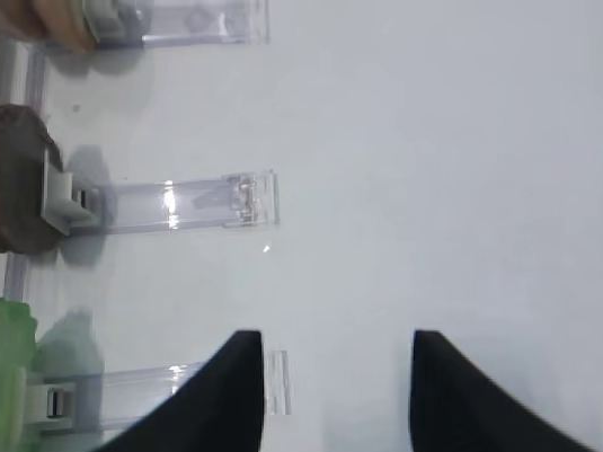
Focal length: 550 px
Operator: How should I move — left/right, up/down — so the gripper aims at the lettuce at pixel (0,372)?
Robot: Left 16.9cm, down 9.0cm
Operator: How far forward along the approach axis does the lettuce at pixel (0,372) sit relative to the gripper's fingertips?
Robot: About 13.4cm
